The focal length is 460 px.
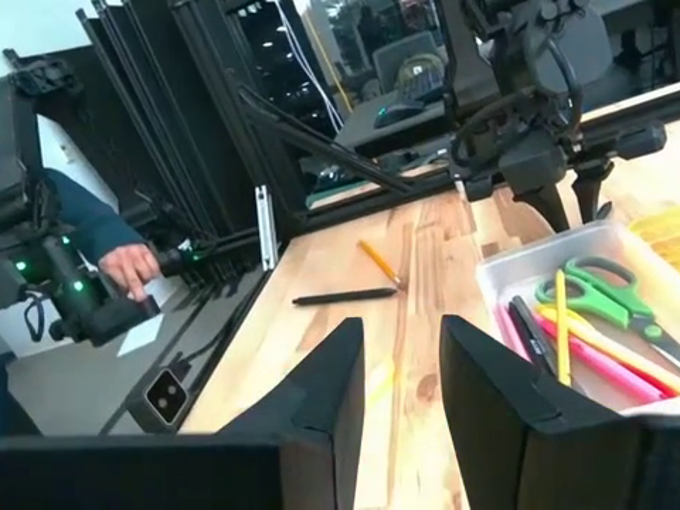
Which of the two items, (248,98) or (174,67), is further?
(174,67)

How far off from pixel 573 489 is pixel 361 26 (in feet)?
13.004

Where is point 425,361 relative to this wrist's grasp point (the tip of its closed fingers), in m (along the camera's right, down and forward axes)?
(0.060, 0.074, 0.288)

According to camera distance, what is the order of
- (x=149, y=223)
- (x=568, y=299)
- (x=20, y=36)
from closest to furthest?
(x=568, y=299), (x=149, y=223), (x=20, y=36)

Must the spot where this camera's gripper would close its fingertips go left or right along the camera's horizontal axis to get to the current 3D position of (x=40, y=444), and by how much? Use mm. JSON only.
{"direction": "left", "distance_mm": 38}

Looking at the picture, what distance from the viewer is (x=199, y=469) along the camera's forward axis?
0.035m

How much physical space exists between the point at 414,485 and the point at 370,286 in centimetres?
28.7

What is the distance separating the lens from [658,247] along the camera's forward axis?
1.275 feet

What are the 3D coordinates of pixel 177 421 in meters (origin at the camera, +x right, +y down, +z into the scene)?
(-0.158, 0.163, 0.452)

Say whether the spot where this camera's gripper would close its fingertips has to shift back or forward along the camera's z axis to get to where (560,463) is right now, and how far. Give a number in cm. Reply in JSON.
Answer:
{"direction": "back", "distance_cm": 5.8}

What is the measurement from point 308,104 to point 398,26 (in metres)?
0.932

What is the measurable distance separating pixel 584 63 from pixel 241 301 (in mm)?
514

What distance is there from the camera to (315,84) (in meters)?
3.652

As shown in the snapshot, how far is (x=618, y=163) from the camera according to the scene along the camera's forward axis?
59.0cm

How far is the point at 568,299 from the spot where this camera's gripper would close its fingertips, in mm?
318

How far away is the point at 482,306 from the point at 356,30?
3.627 meters

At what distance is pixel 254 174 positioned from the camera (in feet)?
2.619

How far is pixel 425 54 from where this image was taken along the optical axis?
3.461 m

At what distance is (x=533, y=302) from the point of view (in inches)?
15.73

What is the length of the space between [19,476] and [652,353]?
1.164 ft

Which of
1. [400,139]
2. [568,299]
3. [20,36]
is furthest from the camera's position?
[20,36]

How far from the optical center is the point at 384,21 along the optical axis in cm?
356.0

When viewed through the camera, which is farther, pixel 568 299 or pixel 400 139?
pixel 400 139

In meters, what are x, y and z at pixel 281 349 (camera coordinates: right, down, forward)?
(-0.065, 0.104, 0.511)

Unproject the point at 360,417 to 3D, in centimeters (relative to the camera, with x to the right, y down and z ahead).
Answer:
(0.4, 3.1, 8.8)

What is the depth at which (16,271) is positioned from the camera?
18.89 inches

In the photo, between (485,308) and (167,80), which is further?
(167,80)
